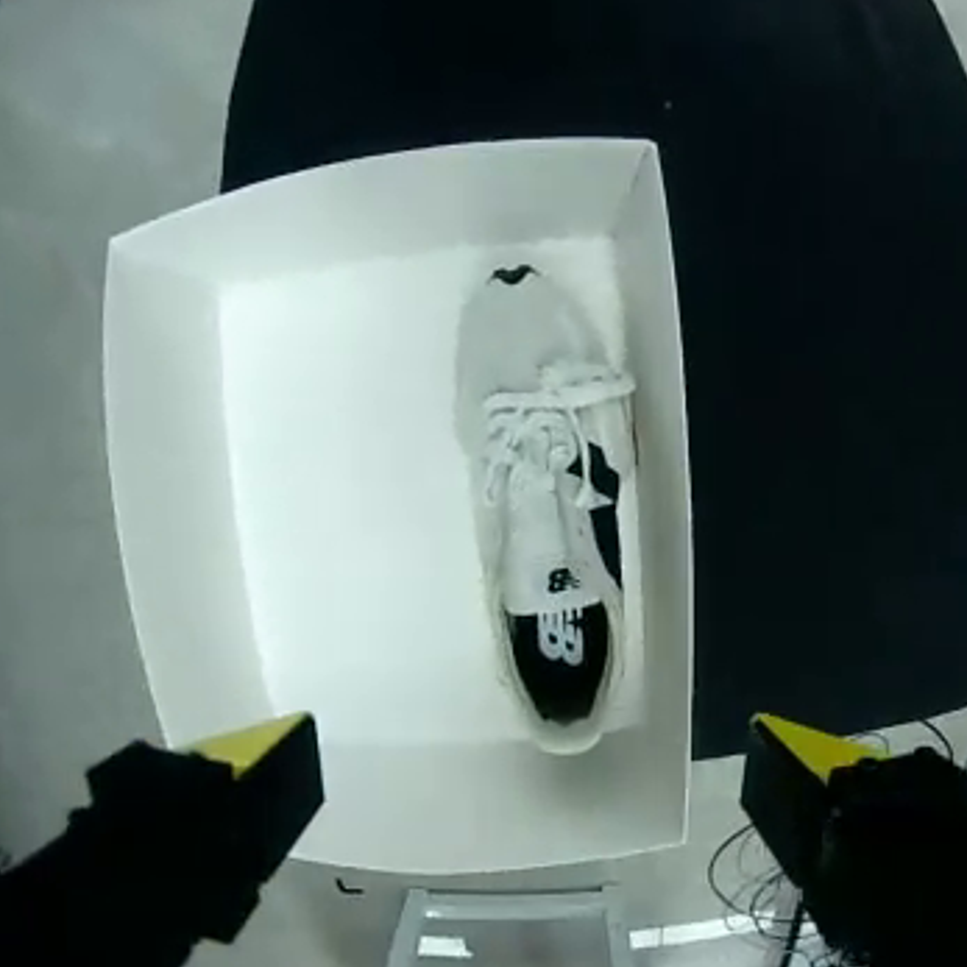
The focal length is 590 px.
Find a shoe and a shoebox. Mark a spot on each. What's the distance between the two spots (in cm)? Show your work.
Shoe: pixel (547, 441), depth ≈ 32.4 cm
Shoebox: pixel (294, 497), depth ≈ 40.3 cm
Gap in the image plane ≈ 18.2 cm
Depth gap = 40.3 - 32.4 = 7.9 cm
Straight-line distance = √(gap in the image plane² + depth gap²) = √(18.2² + 7.9²) = 19.8 cm
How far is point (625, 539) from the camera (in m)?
0.40
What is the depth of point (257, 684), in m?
0.41
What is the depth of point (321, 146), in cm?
37.3
